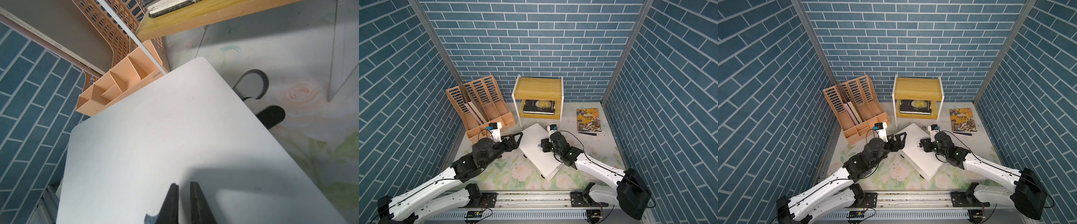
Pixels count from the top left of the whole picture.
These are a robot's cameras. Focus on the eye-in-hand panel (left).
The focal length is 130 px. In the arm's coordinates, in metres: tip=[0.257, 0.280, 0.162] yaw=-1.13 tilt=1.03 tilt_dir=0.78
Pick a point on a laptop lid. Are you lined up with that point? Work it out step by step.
Laptop lid: at (155, 139)
Spot straight below the gripper: (187, 187)
Gap right in the image: about -0.037 m
Gap up in the image: about 0.043 m
Image right, in the arm's axes = (cos(yaw), sin(yaw)) = (cos(-1.13), sin(-1.13)) = (0.427, -0.904)
Image up, in the arm's axes = (-sin(yaw), cos(yaw)) = (0.904, 0.427)
Move = gap right * image right + gap up * image up = -0.037 * (0.427, -0.904) + 0.043 * (0.904, 0.427) = (0.023, 0.052) m
Target = tip + move = (0.257, 0.280) + (0.023, 0.052) = (0.280, 0.332) m
Length of the move = sqrt(0.023^2 + 0.052^2) = 0.057 m
Lined up (within 0.02 m)? 0.057 >= 0.02, so no
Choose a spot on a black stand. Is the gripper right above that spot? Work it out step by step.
Black stand: at (270, 116)
Spot straight below the gripper: (187, 187)
Gap right in the image: about 0.092 m
Gap up in the image: about 0.103 m
Image right, in the arm's axes = (cos(yaw), sin(yaw)) = (cos(-1.13), sin(-1.13)) = (0.427, -0.904)
Image up, in the arm's axes = (-sin(yaw), cos(yaw)) = (0.904, 0.427)
Move = gap right * image right + gap up * image up = 0.092 * (0.427, -0.904) + 0.103 * (0.904, 0.427) = (0.132, -0.039) m
Target = tip + move = (0.257, 0.280) + (0.132, -0.039) = (0.389, 0.241) m
Length of the move = sqrt(0.132^2 + (-0.039)^2) = 0.138 m
Lined up (within 0.02 m)? 0.138 >= 0.02, so no
